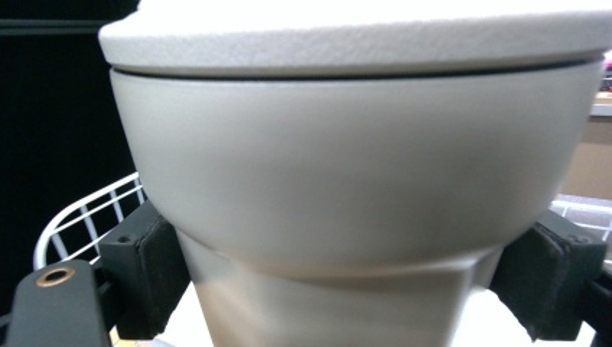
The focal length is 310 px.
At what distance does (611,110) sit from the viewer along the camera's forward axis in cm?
116.9

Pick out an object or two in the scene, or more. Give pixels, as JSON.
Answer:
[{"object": "container", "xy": [354, 180]}]

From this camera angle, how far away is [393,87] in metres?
0.038

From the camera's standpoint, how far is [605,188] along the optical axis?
1.293 m

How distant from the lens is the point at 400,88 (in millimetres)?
38
